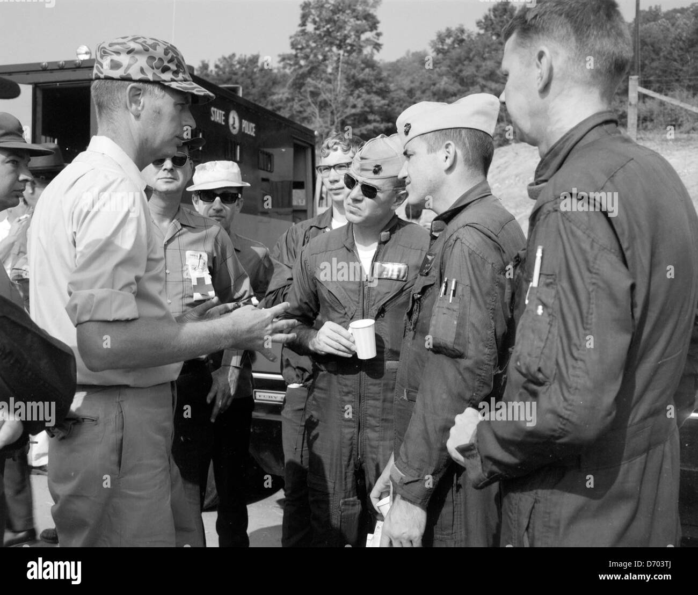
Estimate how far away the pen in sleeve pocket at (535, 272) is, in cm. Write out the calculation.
Endpoints: (541, 245), (527, 304)
Actual size: about 14.8 cm
Apparent size = sqrt((541 - 527)^2 + (304 - 245)^2) = 61 px
Focal length: about 660 px
Distance = focal length * actual size / apparent size = 660 * 14.8 / 61 = 160.1 cm
